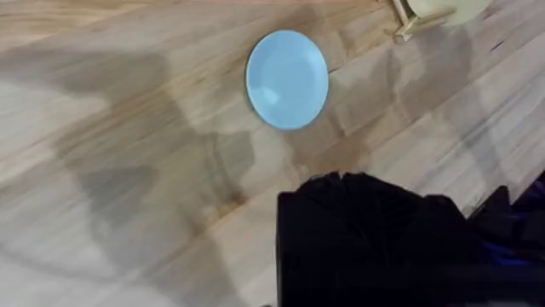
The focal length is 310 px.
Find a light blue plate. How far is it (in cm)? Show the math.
Location: (286, 69)
Edge pixels: (287, 31), (287, 129)
Apparent size = 129 − 31 = 98 px
Physical size ≈ 11.5 cm
Depth = focal length × physical size ÷ apparent size = 310 × 11.5 ÷ 98 = 36.4 cm
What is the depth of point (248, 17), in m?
0.35
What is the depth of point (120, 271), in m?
0.31
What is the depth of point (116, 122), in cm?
29.6
